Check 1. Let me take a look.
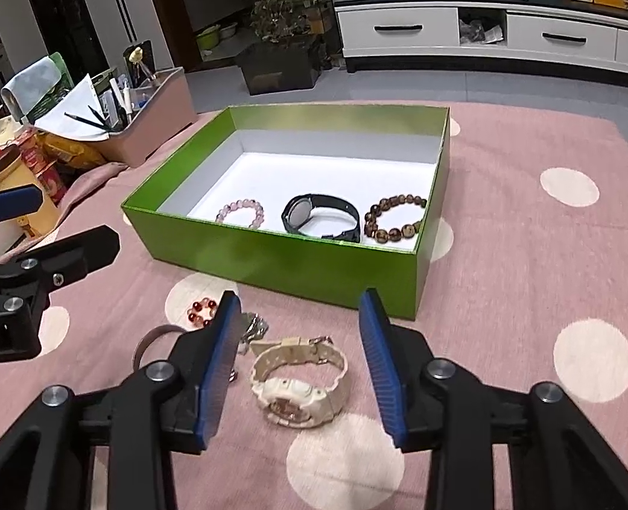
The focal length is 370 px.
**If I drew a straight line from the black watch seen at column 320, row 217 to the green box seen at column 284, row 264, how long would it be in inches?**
4.1

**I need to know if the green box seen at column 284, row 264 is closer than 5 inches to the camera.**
nope

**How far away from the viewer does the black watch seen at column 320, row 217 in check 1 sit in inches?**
14.5

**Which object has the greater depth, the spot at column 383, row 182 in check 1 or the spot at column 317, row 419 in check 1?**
spot at column 383, row 182 in check 1

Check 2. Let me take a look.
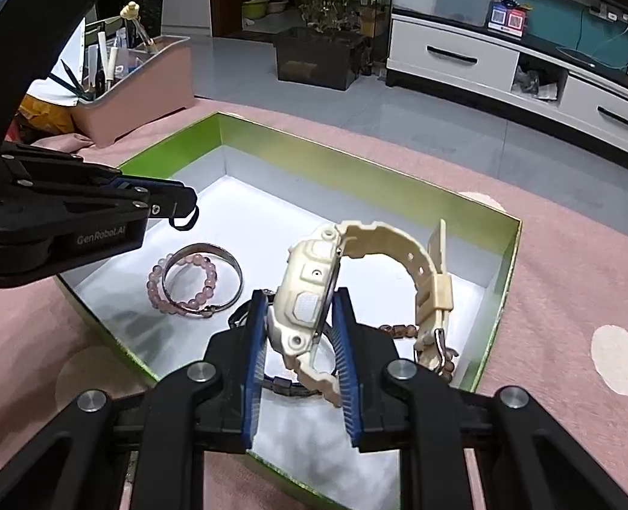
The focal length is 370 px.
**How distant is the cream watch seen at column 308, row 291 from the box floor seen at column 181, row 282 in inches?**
7.2

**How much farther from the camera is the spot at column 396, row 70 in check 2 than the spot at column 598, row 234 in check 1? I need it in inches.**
51.7

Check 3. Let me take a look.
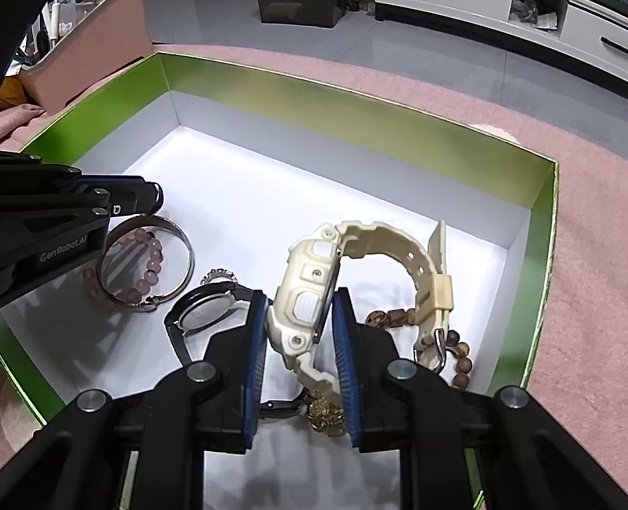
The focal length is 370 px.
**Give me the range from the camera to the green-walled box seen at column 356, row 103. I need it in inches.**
7.3

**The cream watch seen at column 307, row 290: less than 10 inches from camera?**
yep

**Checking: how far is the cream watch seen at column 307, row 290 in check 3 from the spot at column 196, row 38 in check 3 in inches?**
68.3

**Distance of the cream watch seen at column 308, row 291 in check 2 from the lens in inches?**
4.7

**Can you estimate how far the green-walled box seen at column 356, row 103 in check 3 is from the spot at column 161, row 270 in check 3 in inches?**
5.8

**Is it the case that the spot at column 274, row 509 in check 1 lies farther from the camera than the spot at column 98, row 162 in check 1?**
nope

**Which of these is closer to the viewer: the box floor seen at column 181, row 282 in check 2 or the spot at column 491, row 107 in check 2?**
box floor seen at column 181, row 282 in check 2

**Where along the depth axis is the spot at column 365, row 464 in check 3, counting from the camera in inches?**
5.8

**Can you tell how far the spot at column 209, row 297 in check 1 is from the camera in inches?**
12.8

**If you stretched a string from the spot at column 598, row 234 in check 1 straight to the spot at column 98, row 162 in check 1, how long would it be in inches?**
27.8

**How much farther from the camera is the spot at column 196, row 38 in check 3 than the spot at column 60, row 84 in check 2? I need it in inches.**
42.7

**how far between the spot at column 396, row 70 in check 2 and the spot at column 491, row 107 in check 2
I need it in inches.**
19.5

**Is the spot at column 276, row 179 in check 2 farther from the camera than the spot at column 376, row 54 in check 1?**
nope

